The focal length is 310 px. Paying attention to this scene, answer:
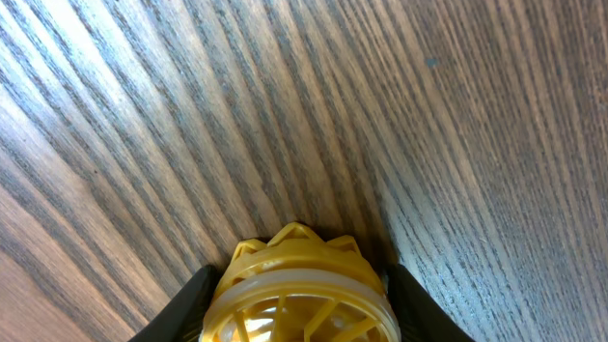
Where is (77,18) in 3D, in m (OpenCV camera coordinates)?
(-0.051, -0.034, 0.069)

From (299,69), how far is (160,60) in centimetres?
3.2

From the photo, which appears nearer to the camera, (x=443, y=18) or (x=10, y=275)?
(x=443, y=18)

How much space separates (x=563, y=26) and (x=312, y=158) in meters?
0.07

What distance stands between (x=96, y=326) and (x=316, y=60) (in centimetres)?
11.1

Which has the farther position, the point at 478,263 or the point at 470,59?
the point at 478,263

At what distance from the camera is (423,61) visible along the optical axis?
73 millimetres

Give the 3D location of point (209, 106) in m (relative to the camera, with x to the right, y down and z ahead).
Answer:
(-0.023, -0.016, 0.077)

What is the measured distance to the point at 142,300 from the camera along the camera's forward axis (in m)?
0.10

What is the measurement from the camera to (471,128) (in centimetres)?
7.9

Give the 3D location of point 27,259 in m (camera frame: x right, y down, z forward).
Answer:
(-0.084, 0.027, 0.094)

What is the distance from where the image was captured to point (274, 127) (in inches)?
3.12

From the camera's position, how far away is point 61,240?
9.2cm

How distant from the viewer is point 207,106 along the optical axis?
7.7 cm

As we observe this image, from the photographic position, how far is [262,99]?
7.7 cm

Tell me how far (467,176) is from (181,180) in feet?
0.25

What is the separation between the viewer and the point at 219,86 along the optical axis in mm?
75

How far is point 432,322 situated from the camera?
0.06 m

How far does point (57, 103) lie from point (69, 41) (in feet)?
0.05

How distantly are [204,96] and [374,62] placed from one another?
0.04m
